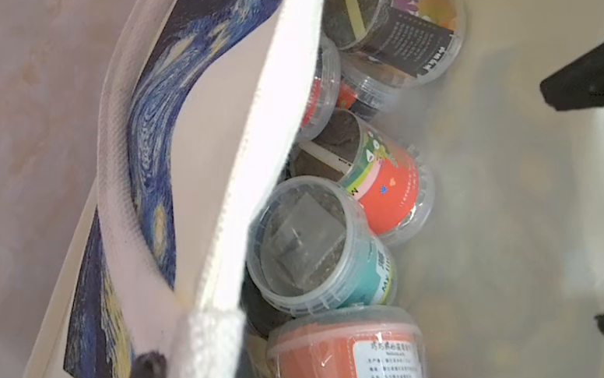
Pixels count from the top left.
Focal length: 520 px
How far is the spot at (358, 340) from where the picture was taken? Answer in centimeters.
Roughly 28.2 centimeters from the viewpoint.
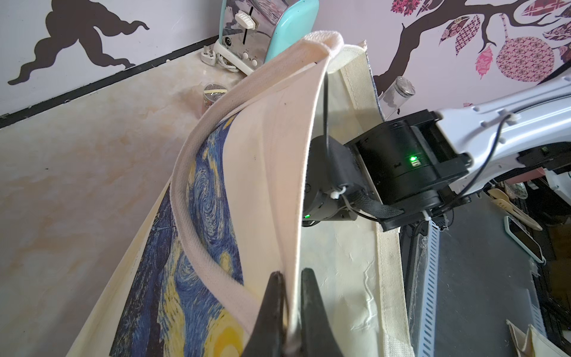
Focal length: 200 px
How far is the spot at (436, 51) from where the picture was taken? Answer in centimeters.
Roughly 60.1 centimeters from the viewpoint.
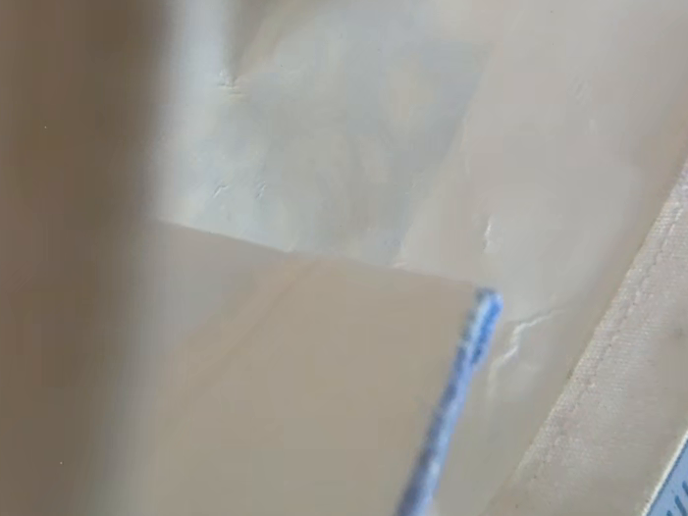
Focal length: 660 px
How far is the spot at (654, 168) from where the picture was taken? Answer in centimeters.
Roughly 17.9 centimeters from the viewpoint.
